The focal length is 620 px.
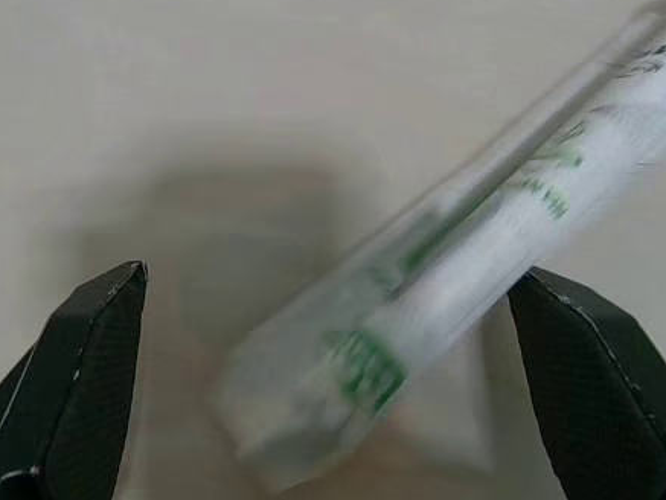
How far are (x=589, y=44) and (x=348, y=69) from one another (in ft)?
0.17

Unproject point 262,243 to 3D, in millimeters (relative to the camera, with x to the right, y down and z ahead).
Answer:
(-13, -1, 117)

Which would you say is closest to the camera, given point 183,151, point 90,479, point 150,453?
point 90,479

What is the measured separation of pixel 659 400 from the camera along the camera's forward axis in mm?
76

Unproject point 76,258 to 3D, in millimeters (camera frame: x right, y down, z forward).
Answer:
(-47, 2, 110)

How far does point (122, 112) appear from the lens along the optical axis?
0.12 meters

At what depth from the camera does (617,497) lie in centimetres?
7.8

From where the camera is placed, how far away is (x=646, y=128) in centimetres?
11.5

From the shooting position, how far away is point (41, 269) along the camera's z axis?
4.24 inches

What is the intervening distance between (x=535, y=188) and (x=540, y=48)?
0.144 ft

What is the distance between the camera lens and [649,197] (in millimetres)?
123

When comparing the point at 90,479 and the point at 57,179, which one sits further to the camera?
the point at 57,179

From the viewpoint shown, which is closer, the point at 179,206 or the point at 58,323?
the point at 58,323

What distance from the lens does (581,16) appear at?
13.8 centimetres

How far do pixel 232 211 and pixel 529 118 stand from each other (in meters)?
0.06

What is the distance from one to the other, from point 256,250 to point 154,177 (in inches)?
0.98

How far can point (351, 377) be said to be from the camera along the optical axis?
0.09m

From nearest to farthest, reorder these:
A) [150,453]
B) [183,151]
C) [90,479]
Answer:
1. [90,479]
2. [150,453]
3. [183,151]

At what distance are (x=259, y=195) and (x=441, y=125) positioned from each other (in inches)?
1.54

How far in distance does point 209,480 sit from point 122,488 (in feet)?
0.04

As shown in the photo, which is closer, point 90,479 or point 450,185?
point 90,479

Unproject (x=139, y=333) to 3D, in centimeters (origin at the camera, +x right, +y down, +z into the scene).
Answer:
(-3.3, 1.4, 10.4)

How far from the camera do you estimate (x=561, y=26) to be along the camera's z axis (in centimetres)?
13.7
